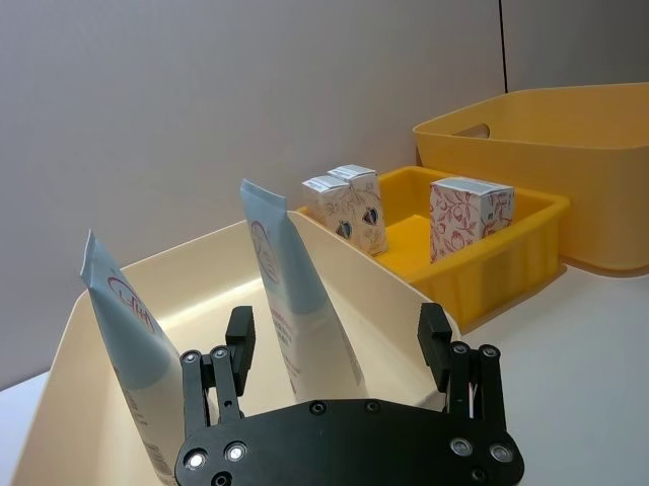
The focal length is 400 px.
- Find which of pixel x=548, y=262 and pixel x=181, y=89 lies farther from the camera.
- pixel x=181, y=89
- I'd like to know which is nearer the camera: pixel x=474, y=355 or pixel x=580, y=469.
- pixel x=474, y=355
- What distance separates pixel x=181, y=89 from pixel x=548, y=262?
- 39.7 cm
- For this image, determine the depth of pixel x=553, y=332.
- 30.8 cm
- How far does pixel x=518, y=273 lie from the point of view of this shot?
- 34.1 cm
